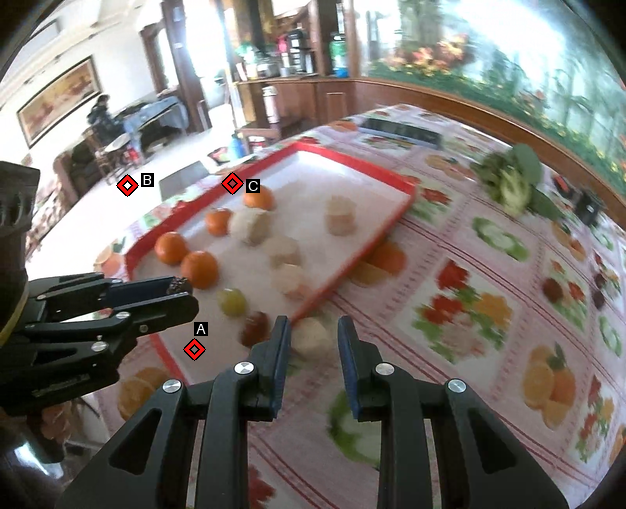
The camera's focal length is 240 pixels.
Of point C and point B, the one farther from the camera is point B.
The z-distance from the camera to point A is 17 centimetres.
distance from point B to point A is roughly 311 centimetres
